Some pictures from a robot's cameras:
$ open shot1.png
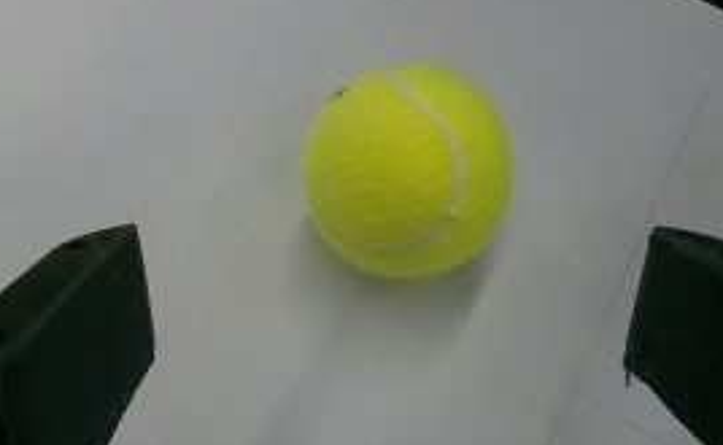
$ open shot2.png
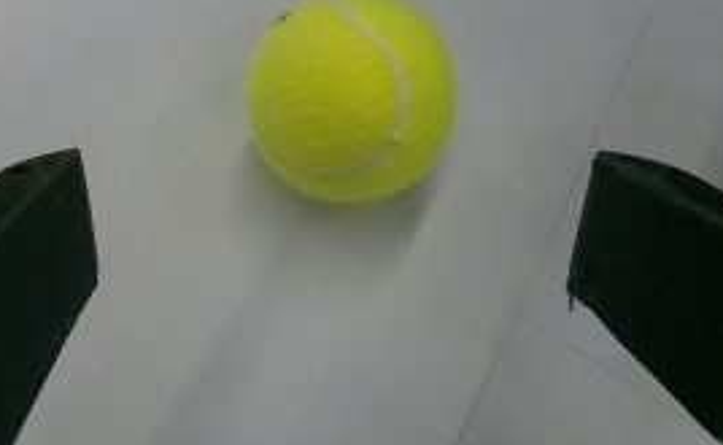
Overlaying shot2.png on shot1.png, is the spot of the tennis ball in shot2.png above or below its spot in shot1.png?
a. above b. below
a. above
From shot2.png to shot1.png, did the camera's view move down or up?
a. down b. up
b. up
